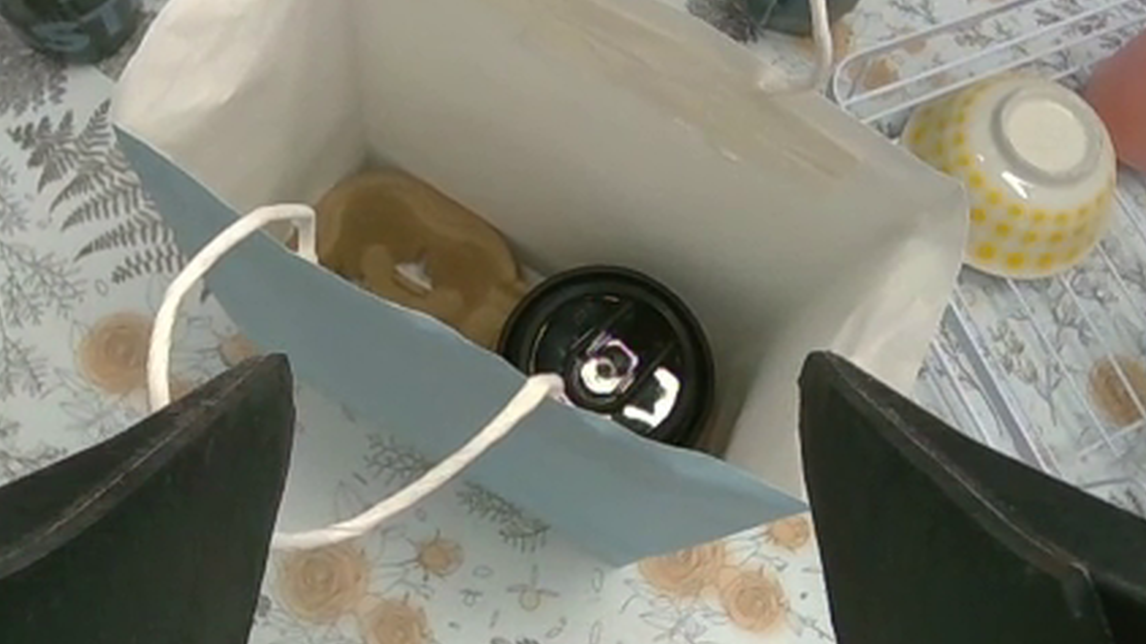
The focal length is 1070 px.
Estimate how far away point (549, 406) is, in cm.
27.1
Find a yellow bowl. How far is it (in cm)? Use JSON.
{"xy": [1019, 137], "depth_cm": 54.5}
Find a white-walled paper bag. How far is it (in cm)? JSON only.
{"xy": [362, 25], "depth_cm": 39.3}
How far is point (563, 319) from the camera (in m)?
0.427
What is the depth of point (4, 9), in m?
0.505
